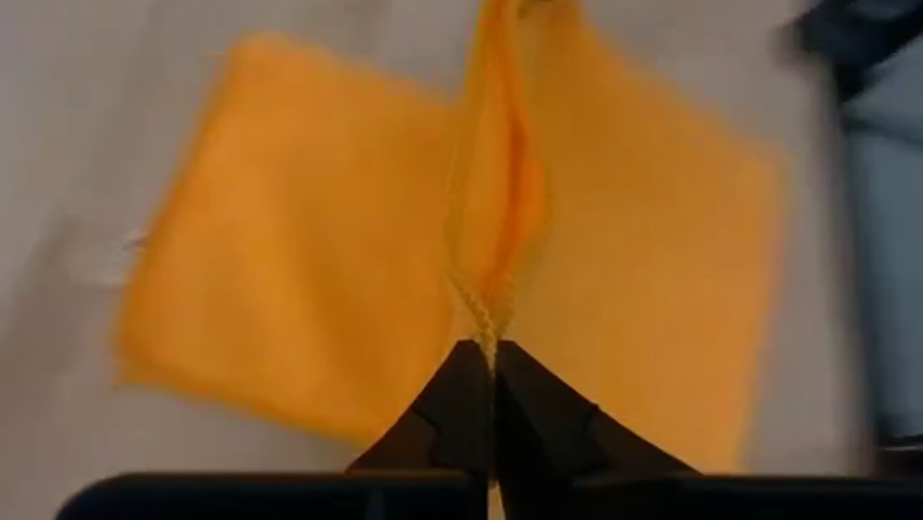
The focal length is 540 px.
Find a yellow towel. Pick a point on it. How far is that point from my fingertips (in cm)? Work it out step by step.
Where the fingertips would meet: pixel (492, 373), depth ≈ 11.0 cm
Yellow towel: pixel (392, 221), depth ≈ 20.0 cm
Forward = object depth - fingertip depth = 20.0 - 11.0 = 9.0 cm
Right of the fingertips ≈ -2.9 cm
Down from the fingertips ≈ -4.0 cm
Total distance = sqrt(forward^2 + right^2 + down^2) = sqrt(9.0^2 + (-2.9)^2 + (-4.0)^2) = 10.3 cm
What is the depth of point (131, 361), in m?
0.166
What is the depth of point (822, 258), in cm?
24.7
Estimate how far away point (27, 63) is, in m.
0.187
